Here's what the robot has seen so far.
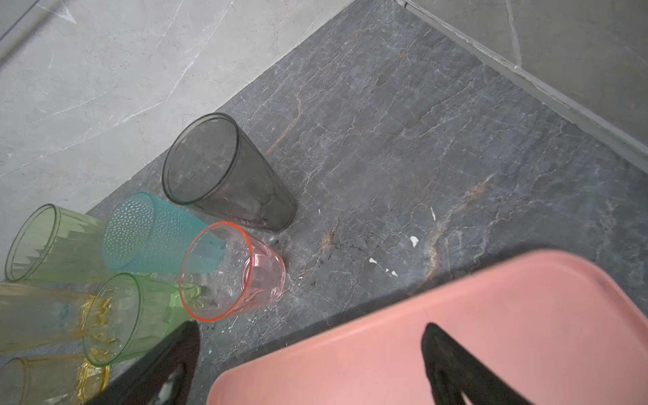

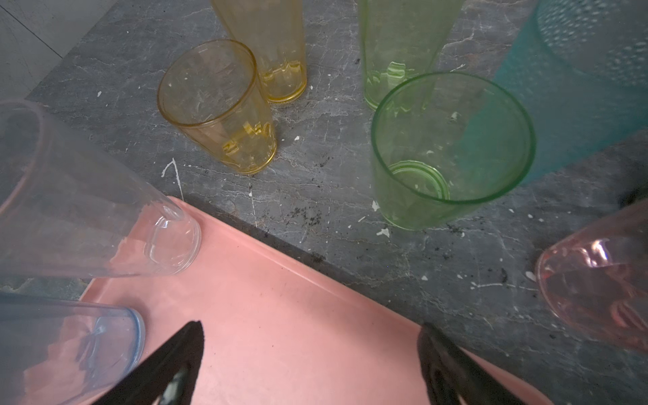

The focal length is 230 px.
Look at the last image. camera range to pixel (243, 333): 192 mm.
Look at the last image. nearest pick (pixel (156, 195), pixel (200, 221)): Pixel (156, 195).
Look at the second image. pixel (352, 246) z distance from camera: 204 mm.
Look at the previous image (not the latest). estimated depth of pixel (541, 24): 258 mm.
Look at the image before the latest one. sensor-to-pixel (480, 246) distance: 215 mm.
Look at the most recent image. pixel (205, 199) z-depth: 248 mm.
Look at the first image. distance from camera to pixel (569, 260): 188 mm.
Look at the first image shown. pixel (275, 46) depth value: 430 mm.
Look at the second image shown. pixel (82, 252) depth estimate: 127 mm.
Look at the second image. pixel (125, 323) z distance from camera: 194 mm.
